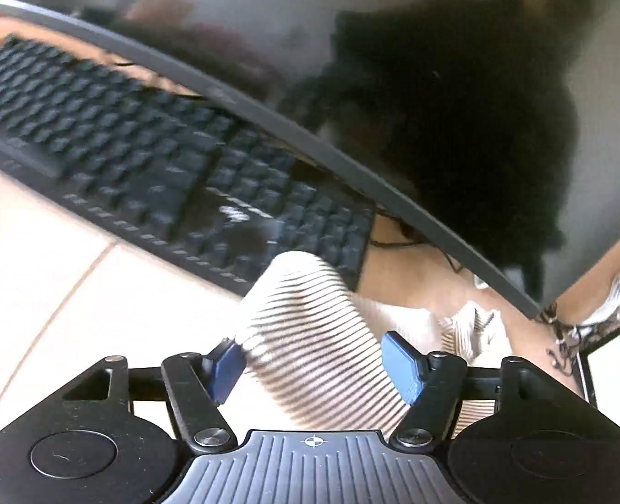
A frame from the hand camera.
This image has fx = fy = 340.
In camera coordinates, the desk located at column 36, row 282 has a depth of 16.9 cm.
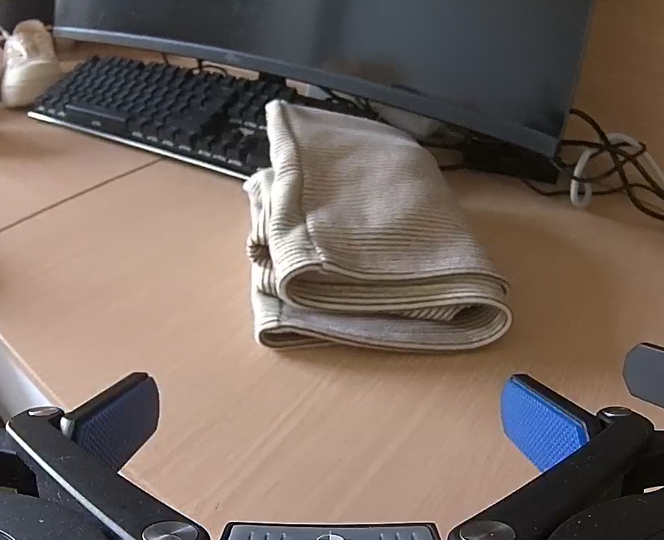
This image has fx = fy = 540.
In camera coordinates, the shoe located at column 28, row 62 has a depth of 72.9 cm.
